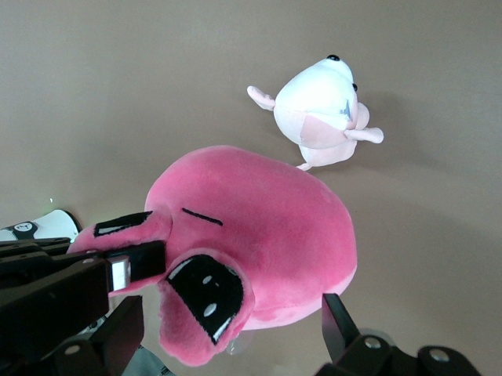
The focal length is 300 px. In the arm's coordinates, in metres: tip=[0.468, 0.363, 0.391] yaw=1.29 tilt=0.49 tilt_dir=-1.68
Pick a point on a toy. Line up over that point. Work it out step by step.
Toy: pixel (267, 234)
Spot straight below the gripper: (232, 299)
Offset right in the picture ≈ 0.004 m
Offset up in the picture ≈ 0.026 m
Picture right, in the arm's axes = (cos(yaw), sin(yaw)) = (cos(1.29), sin(1.29)) = (0.277, 0.961)
Picture up, in the arm's axes = (-sin(yaw), cos(yaw)) = (-0.961, 0.277)
Move = offset right × picture right + offset up × picture up = 0.004 × (0.277, 0.961) + 0.026 × (-0.961, 0.277) = (-0.024, 0.011) m
New position = tip + move = (0.468, 0.363) + (-0.024, 0.011) = (0.444, 0.374) m
Length of the move = √((-0.024)² + 0.011²) = 0.026 m
Lined up before the move (within 0.02 m)? 0.026 ≥ 0.02, so no
